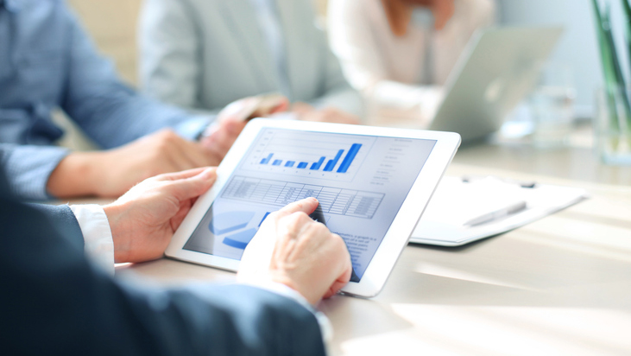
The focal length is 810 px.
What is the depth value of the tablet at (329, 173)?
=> 29.1 in
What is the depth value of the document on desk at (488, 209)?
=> 32.3 in
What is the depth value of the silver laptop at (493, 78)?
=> 46.4 in
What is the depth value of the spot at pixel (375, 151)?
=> 29.0 in
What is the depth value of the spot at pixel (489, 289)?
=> 26.5 in
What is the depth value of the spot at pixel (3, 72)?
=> 49.6 in
